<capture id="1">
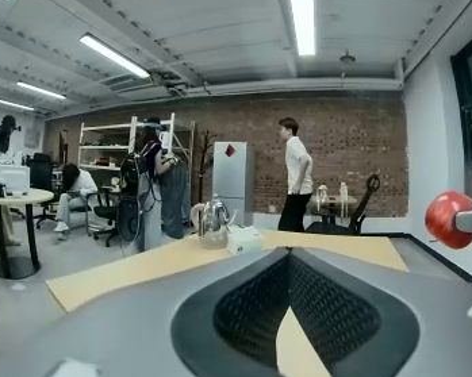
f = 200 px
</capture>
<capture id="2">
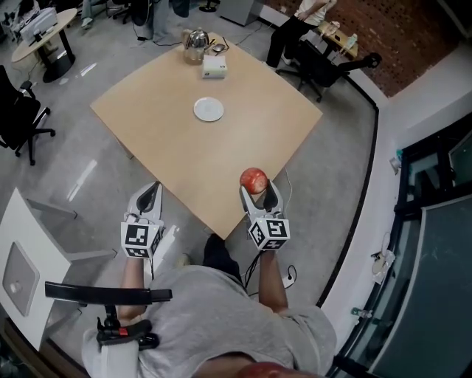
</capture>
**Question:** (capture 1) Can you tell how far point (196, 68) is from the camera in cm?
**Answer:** Its depth is about 323 centimetres.

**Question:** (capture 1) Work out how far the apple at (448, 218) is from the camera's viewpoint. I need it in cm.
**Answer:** I'd say 17 centimetres.

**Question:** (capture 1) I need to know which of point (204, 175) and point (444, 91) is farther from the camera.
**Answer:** That would be point (204, 175).

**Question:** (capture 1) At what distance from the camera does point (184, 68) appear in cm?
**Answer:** Roughly 316 centimetres.

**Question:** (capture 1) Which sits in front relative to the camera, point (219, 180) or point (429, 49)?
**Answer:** Point (429, 49) is closer to the camera.

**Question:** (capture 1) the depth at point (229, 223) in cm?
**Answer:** About 95 centimetres from the camera.

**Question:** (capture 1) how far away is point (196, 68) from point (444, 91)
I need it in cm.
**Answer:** Estimated: 377 centimetres.

